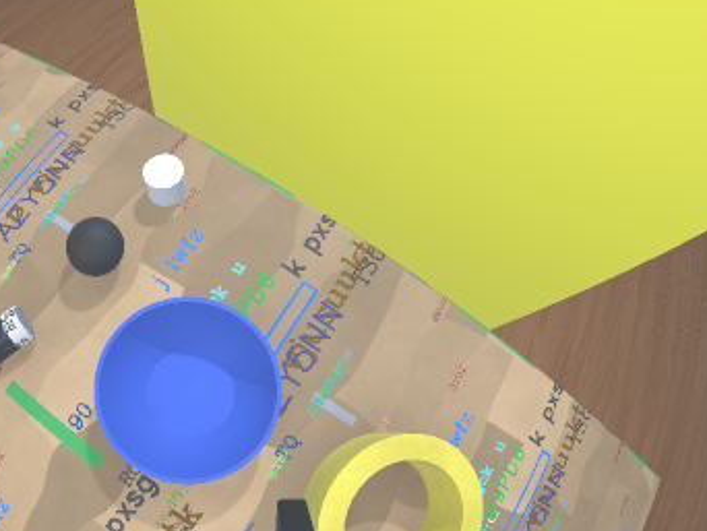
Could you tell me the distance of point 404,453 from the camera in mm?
232

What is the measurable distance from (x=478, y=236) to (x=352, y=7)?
1.502 feet

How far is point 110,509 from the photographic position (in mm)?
210

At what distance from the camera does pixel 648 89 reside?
0.417m

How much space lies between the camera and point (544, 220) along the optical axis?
26.80 inches

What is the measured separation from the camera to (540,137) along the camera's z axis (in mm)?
564

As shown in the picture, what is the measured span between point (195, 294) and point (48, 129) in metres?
0.196

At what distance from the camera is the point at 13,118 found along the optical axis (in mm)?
278

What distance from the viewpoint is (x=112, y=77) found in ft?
3.816

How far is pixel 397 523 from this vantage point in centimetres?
26.2

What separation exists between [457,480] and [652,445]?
1608mm

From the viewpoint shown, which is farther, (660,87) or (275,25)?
(275,25)

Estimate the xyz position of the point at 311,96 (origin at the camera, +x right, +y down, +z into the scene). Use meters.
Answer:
(-0.061, -0.292, 0.717)

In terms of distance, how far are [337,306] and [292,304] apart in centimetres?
3.2

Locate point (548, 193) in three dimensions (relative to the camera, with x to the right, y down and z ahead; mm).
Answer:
(307, -113, 633)

